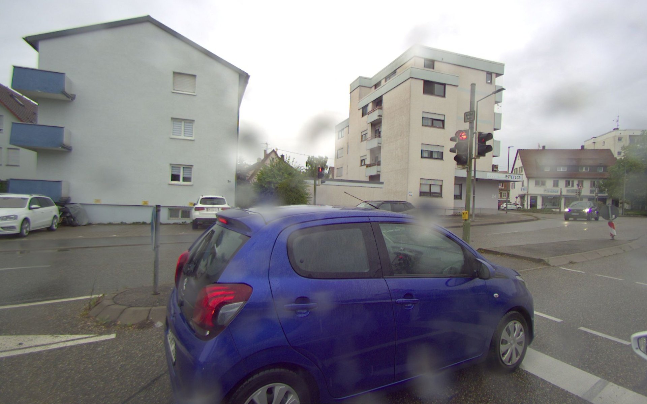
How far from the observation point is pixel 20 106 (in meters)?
32.5

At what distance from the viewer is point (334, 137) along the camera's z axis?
5206 cm

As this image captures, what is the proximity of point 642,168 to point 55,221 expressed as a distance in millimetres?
76416

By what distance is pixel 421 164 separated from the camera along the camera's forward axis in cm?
2977

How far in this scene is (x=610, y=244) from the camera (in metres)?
10.6

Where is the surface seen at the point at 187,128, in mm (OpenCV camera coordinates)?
(-8406, -4406, 20094)

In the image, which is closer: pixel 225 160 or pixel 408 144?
pixel 225 160

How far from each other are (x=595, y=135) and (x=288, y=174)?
83762 millimetres

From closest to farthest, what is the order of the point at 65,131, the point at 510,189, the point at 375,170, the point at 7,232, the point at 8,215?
the point at 8,215, the point at 7,232, the point at 65,131, the point at 375,170, the point at 510,189

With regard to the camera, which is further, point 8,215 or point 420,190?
point 420,190

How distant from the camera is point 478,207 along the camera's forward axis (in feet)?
112

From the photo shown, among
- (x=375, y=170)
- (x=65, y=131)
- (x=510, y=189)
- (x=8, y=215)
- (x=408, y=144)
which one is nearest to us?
(x=8, y=215)

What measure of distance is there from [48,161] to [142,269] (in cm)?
730

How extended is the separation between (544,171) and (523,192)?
5.60 m

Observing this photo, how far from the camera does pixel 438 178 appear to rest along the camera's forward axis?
3043 cm

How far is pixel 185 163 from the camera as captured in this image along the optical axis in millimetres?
19967

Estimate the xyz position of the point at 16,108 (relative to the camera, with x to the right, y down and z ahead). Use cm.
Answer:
(-2835, -845, 3042)

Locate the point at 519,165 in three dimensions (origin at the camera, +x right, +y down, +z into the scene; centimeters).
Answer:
(4119, -796, 7059)

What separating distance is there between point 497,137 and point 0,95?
47871 mm

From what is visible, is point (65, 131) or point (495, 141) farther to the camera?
point (495, 141)

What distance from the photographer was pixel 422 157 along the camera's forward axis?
97.7 ft

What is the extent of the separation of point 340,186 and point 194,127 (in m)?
9.46

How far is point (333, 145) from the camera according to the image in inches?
2047
